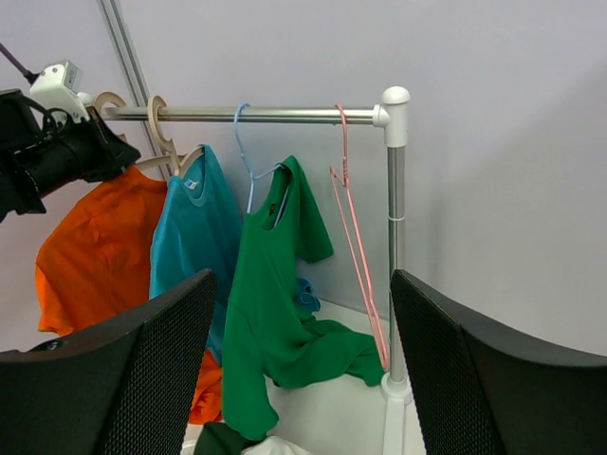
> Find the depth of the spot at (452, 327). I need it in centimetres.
8.7 centimetres
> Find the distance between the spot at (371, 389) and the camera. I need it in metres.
0.695 metres
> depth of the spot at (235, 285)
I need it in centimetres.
46.0 centimetres
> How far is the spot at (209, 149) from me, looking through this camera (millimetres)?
736 millimetres
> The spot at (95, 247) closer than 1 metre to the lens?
yes
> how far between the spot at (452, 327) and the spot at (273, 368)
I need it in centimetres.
55.9 centimetres
